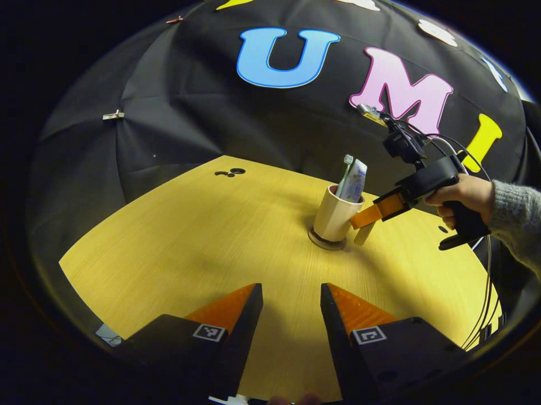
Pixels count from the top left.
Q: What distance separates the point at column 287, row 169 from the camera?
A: about 70.3 cm
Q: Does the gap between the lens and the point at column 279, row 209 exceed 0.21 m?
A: yep
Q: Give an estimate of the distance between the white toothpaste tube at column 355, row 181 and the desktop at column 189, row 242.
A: about 31.4 cm
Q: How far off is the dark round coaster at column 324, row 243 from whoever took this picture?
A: about 33.4 cm
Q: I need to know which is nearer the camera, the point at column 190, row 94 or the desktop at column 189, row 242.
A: the desktop at column 189, row 242
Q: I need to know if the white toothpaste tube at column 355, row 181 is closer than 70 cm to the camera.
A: yep
